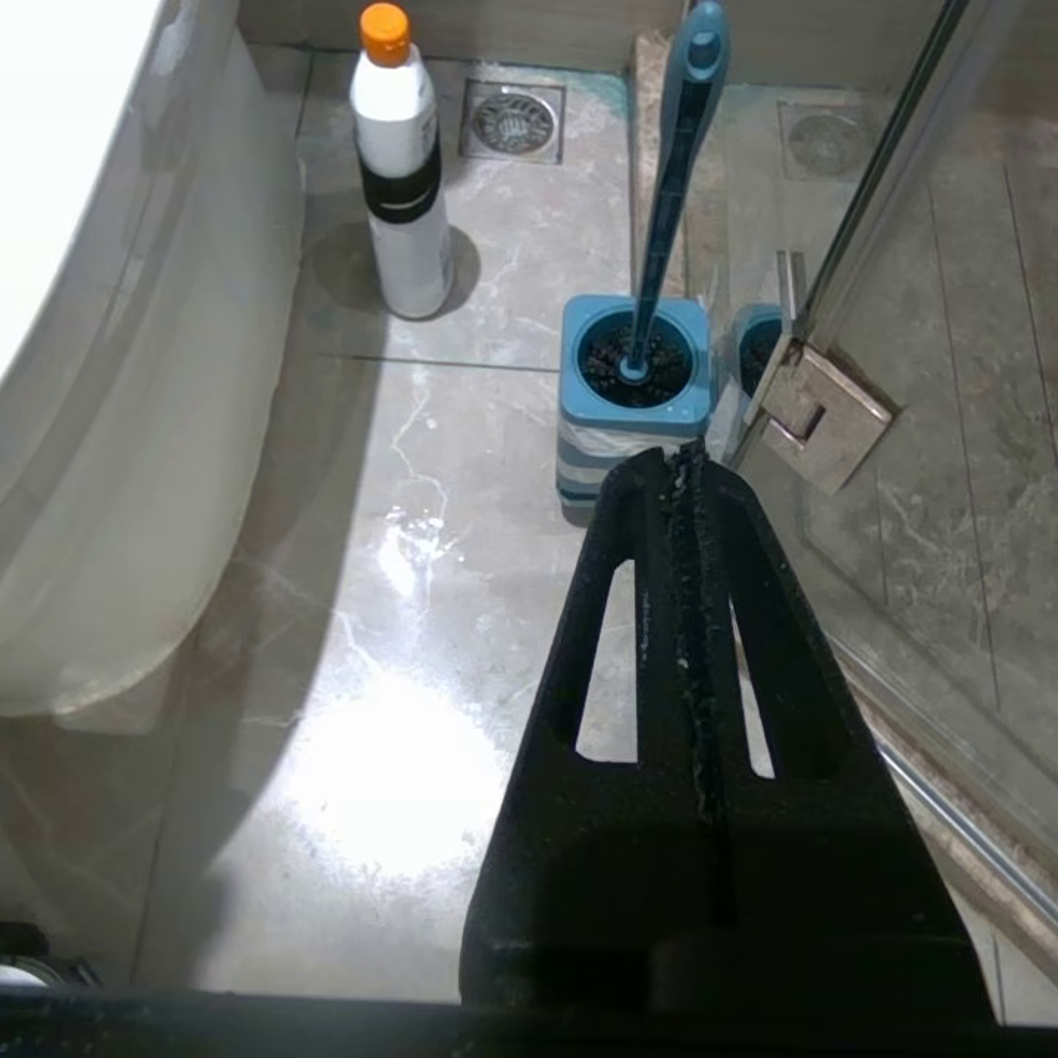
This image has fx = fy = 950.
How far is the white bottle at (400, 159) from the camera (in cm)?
68.5
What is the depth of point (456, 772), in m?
0.695
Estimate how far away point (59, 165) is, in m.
0.389
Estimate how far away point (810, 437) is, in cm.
50.0
